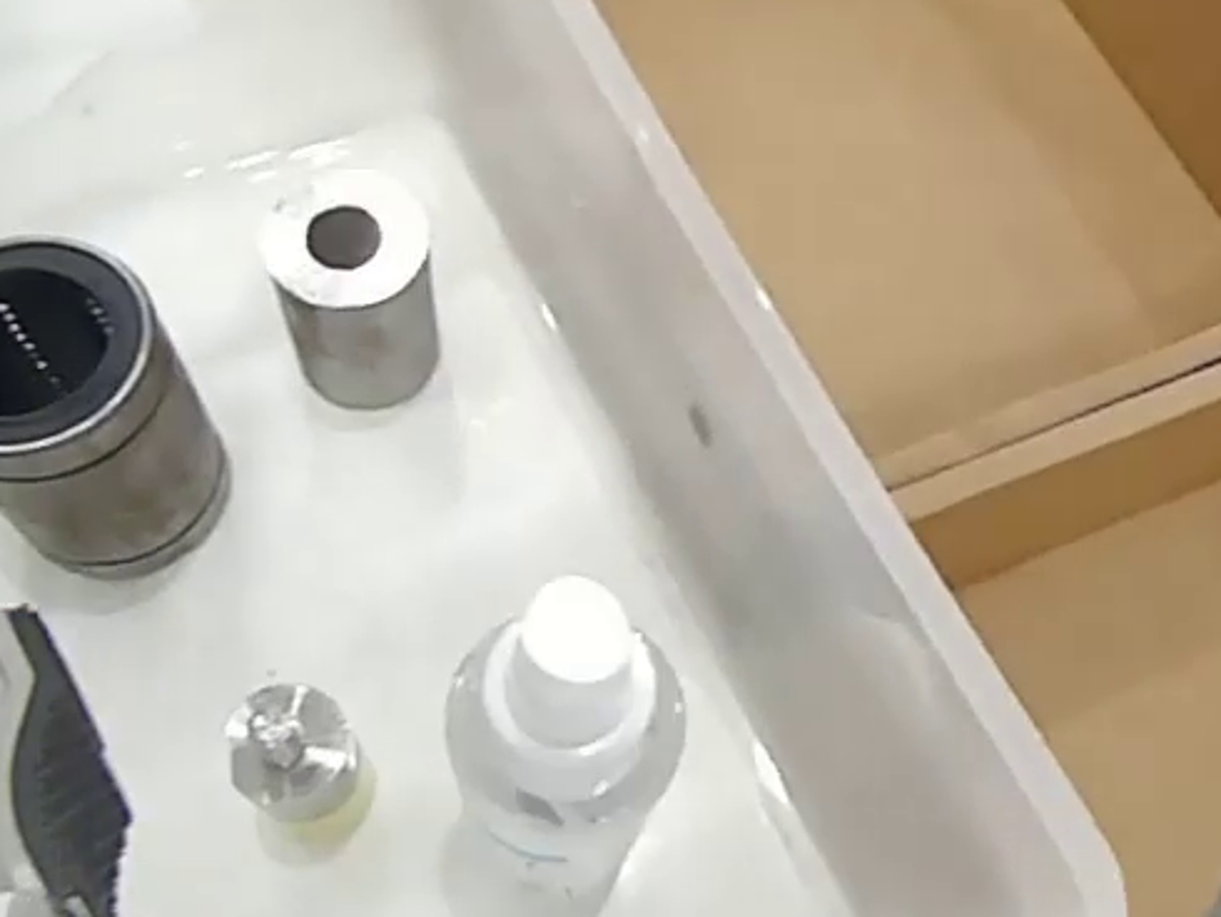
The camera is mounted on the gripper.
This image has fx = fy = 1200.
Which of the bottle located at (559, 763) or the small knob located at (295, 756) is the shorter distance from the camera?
bottle
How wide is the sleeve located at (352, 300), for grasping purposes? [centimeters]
3.5
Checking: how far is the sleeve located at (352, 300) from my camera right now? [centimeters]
26.7
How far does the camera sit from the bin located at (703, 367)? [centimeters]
24.9
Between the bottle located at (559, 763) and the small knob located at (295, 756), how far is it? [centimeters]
8.4
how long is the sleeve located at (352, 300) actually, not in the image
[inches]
2.3
